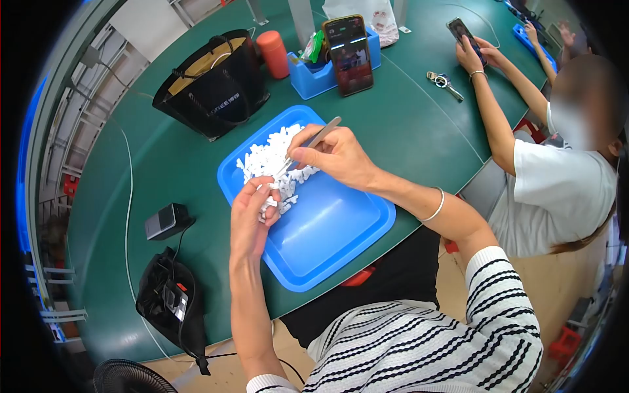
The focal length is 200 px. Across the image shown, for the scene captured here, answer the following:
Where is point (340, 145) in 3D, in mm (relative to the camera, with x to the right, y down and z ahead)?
(18, -60, 242)

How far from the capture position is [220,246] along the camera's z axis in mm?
379

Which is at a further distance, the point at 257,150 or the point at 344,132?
the point at 257,150

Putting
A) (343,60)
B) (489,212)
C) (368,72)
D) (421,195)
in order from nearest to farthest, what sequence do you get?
(421,195) → (343,60) → (368,72) → (489,212)

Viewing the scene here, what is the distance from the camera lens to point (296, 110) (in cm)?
35.5

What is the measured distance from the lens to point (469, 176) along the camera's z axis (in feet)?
1.076

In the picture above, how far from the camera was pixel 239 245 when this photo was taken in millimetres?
261

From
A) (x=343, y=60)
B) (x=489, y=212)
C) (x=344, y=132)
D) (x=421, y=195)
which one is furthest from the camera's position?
(x=489, y=212)

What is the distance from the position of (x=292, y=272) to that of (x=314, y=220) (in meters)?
0.099

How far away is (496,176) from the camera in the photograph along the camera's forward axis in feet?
1.417

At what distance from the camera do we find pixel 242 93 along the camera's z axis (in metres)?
0.323

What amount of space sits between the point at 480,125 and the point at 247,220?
512mm

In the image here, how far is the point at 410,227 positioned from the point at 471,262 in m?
0.128

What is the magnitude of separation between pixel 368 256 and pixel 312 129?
8.76 inches

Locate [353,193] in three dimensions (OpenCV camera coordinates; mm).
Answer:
(48, -1, 347)

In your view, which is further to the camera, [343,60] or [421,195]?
[343,60]

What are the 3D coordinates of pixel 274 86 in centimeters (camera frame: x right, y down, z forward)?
(-11.8, -24.5, 40.2)

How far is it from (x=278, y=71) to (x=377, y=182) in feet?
1.090

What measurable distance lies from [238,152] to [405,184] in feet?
0.978

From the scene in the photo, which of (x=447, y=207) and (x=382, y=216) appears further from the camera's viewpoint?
(x=382, y=216)

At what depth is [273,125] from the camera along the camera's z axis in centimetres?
35.5

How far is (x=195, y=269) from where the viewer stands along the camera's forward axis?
32.3cm

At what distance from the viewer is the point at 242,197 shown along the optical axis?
286 mm
